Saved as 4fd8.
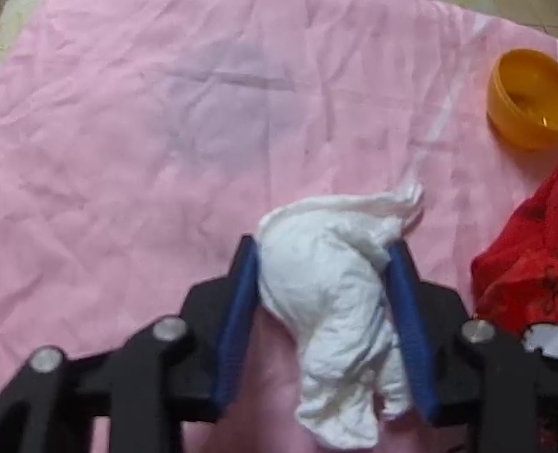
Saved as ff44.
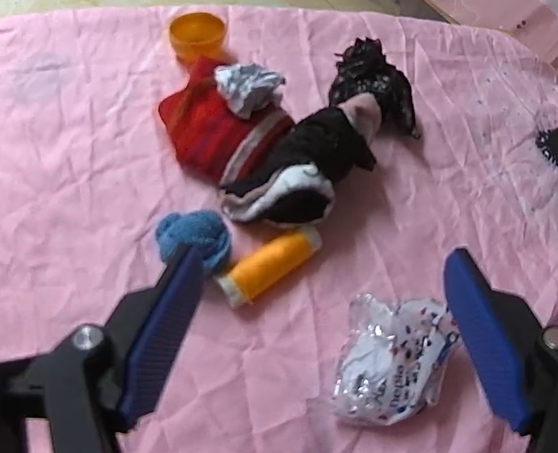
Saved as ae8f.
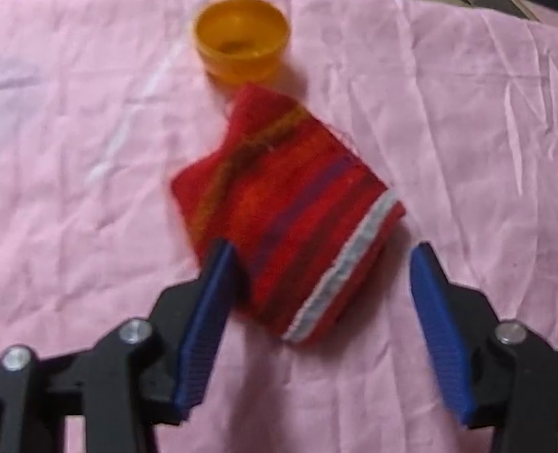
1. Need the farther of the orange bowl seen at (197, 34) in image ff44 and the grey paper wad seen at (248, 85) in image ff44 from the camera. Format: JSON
{"answer": "orange bowl"}
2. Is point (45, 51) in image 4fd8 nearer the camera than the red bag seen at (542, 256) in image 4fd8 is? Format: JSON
{"answer": false}
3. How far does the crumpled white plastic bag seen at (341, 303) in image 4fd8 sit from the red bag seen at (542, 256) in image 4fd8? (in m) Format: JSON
{"answer_m": 0.054}
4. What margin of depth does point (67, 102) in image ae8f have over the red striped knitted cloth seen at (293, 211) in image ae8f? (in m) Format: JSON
{"answer_m": 0.027}
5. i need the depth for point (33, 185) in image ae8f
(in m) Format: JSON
{"answer_m": 0.143}
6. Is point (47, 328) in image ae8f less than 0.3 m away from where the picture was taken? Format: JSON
{"answer": true}
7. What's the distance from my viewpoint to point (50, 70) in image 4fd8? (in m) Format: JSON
{"answer_m": 0.145}
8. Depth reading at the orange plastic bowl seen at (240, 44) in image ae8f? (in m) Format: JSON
{"answer_m": 0.169}
